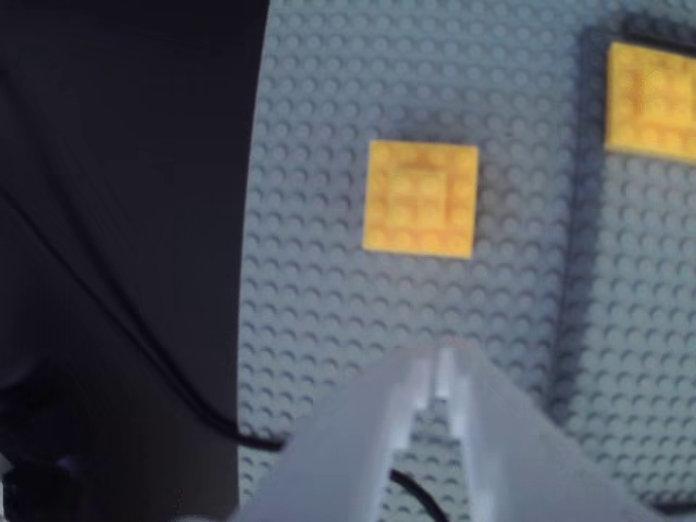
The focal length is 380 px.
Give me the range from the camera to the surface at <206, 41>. Estimated at 22.2 centimeters.
